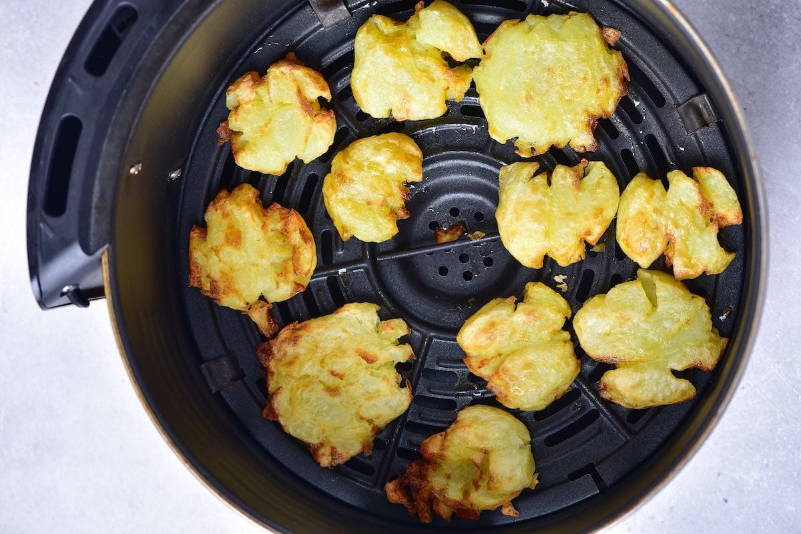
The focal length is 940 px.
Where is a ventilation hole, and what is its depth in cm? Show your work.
Pixel: (61, 165)
Opposite edges: (51, 216), (71, 115)
Span in the image = sqrt((71 - 51)**2 + (216 - 115)**2) = 103 px
True span ~ 3.4 cm
Depth = focal length * true span / span in the image = 940 * 3.4 / 103 = 31.0 cm
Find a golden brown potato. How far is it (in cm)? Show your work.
Pixel: (336, 380)
Opposite edges: (303, 440), (376, 306)
Span in the image = sqrt((376 - 303)**2 + (440 - 306)**2) = 153 px
True span ~ 5.7 cm
Depth = focal length * true span / span in the image = 940 * 5.7 / 153 = 35.0 cm
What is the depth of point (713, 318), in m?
0.33
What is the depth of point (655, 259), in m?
0.34
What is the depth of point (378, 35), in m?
0.33
